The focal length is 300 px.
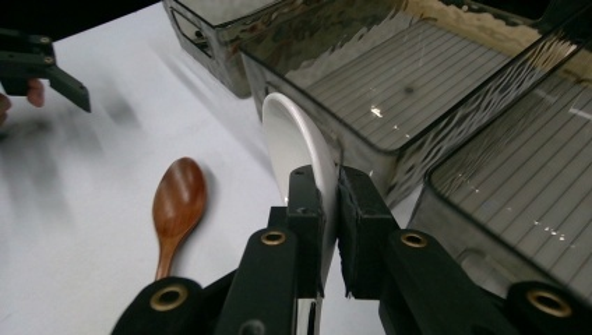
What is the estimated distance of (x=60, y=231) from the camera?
9.41 inches

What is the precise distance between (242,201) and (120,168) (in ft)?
0.41

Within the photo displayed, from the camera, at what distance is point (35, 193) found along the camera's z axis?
0.873 feet

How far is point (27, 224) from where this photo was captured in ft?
0.81

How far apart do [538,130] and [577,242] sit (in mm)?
97

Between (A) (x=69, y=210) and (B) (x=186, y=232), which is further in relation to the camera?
(A) (x=69, y=210)

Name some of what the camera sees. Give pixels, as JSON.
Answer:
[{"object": "white spoon", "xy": [298, 150]}]

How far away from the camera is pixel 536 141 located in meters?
0.24

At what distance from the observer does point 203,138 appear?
0.928 ft

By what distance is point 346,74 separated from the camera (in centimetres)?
31.7

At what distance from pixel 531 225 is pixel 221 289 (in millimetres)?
220

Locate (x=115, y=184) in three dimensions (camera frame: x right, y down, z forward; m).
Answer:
(-0.156, 0.015, 0.261)

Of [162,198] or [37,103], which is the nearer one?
[162,198]

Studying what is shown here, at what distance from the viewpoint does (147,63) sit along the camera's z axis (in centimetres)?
37.3

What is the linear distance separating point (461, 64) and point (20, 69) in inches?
15.76

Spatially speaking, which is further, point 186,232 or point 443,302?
point 186,232

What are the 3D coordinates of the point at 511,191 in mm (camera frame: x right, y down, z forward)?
(154, 17, 215)

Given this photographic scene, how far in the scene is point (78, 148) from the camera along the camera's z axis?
29.4 cm
